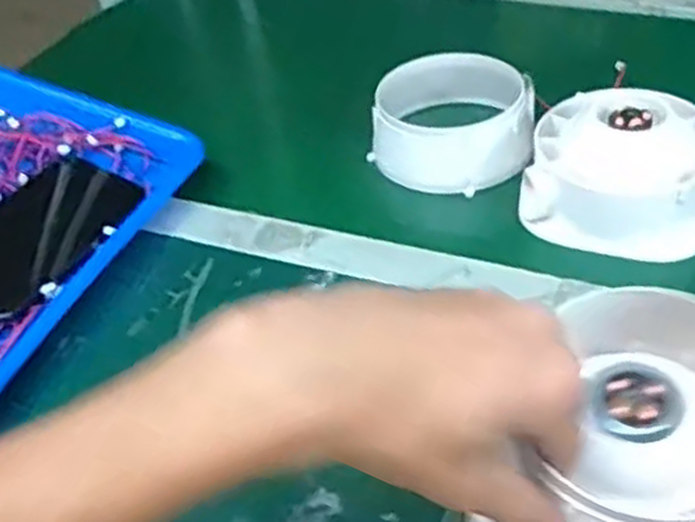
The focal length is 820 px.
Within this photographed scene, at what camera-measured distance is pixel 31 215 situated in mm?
637

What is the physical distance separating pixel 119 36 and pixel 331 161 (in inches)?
12.07

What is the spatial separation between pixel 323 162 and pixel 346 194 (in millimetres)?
56

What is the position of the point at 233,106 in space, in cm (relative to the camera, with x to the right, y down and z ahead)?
(-13.9, -19.5, 109.6)

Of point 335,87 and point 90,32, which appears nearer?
point 90,32

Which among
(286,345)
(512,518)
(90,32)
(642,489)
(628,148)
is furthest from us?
(90,32)

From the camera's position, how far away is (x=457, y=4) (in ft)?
3.591

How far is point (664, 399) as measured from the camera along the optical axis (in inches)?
13.62

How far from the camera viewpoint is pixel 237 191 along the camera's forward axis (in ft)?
3.702

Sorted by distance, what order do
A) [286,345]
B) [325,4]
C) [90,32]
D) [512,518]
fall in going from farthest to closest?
[325,4] > [90,32] > [512,518] > [286,345]

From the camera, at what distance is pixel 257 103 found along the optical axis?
1.107m

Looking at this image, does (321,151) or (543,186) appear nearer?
(543,186)

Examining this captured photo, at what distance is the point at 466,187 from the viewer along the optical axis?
1.964ft

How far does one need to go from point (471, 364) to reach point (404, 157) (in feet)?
1.261

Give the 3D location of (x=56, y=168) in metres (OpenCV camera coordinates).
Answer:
(-0.206, -0.066, 0.638)

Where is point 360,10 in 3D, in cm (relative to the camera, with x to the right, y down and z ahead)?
(2.3, -32.5, 110.2)

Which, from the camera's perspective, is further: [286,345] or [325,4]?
[325,4]

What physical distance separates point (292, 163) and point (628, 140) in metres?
0.671

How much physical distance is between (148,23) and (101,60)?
2.75 inches

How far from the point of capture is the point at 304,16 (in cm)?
108.7

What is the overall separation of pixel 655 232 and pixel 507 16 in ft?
2.102

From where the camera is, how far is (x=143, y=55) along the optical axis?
101.7 centimetres

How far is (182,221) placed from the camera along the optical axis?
60.4 centimetres
